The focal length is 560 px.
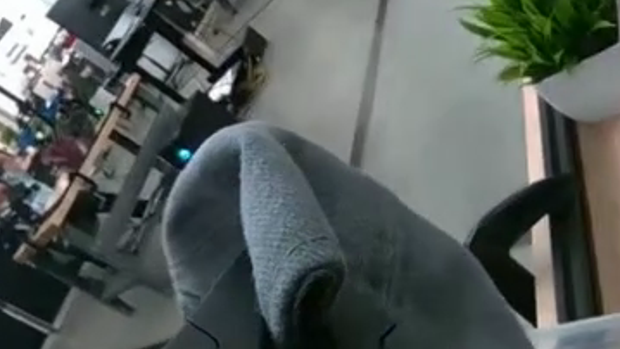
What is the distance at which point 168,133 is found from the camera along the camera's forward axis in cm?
347.4

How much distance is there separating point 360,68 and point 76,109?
177.3 centimetres

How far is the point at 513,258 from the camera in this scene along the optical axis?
18.20 inches

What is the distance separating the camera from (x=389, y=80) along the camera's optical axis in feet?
9.04

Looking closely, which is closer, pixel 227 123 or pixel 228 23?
pixel 227 123

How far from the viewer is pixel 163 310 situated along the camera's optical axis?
318.0 centimetres

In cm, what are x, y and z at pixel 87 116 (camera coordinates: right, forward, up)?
(-141.7, 340.2, 37.0)

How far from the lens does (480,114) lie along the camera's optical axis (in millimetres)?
2075

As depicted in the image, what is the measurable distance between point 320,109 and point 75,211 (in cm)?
154.5

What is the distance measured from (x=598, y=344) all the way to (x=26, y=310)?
5.08 meters

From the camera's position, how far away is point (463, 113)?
2153 millimetres

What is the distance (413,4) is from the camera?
299.9 centimetres

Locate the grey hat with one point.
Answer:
(368, 284)

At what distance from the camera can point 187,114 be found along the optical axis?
341.3 cm

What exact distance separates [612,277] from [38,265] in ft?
11.46

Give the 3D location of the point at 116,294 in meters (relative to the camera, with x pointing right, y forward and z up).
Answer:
(-1.243, 3.444, -0.771)

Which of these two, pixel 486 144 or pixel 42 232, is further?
pixel 42 232

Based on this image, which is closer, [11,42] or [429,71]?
[429,71]
